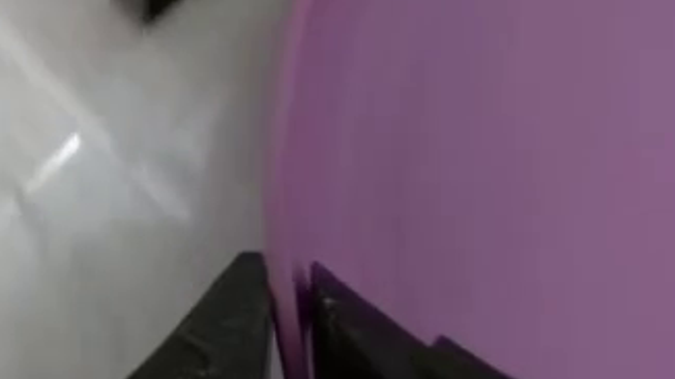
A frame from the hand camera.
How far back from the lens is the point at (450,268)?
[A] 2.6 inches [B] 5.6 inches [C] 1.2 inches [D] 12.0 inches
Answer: [B]
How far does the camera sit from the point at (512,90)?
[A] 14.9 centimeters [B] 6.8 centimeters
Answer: [A]
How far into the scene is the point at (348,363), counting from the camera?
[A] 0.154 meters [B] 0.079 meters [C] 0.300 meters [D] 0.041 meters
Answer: [B]
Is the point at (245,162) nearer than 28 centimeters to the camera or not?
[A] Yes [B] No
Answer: [A]
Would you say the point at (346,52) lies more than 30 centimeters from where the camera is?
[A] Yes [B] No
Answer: [B]
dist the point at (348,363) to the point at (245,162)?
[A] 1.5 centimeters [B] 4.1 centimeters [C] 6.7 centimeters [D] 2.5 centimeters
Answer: [C]
